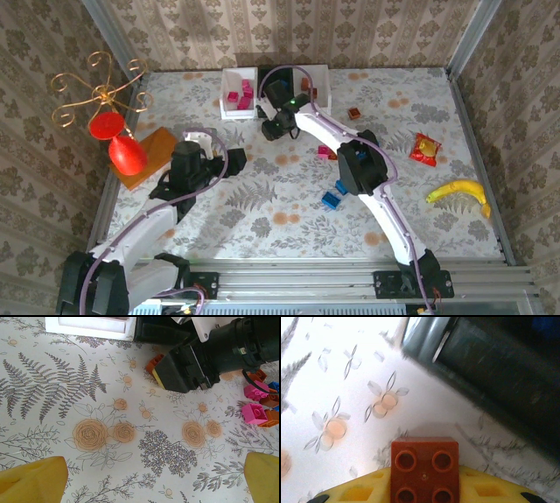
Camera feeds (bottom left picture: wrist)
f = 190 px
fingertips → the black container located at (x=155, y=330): 0.25 meters
